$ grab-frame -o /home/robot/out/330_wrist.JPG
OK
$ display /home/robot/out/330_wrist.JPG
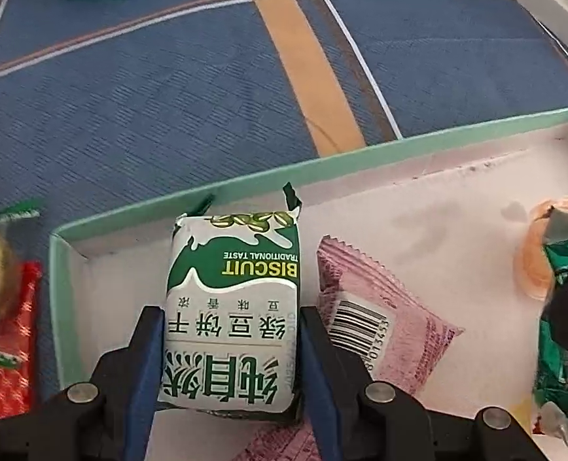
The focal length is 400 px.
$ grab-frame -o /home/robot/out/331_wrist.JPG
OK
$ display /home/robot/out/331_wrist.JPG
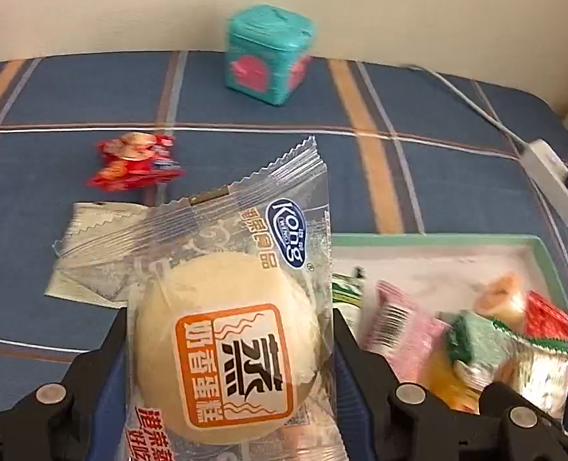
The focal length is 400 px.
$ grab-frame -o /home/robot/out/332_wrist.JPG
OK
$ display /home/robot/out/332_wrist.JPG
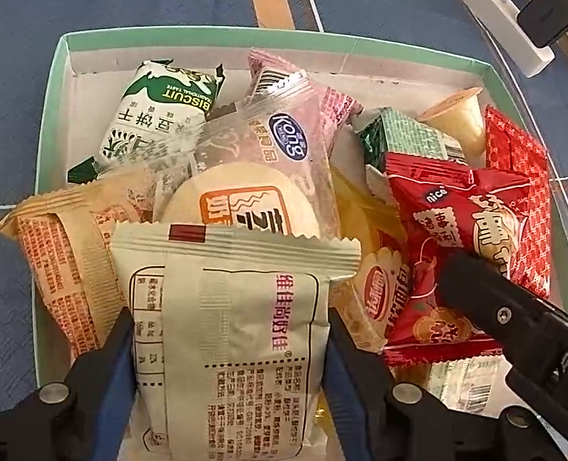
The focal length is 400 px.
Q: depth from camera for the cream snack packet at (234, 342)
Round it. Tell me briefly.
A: Close to 10 cm.
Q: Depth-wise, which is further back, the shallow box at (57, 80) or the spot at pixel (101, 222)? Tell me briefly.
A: the shallow box at (57, 80)
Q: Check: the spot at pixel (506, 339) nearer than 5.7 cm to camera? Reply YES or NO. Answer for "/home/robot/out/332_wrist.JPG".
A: NO
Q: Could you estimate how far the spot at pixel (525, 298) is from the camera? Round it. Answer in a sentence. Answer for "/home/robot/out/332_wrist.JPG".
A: I'd say 10 cm.
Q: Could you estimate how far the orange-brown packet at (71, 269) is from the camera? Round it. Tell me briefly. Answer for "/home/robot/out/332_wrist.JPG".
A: 11 cm, roughly.
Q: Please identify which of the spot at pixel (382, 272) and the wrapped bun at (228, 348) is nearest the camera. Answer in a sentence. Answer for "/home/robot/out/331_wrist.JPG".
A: The wrapped bun at (228, 348) is closer.
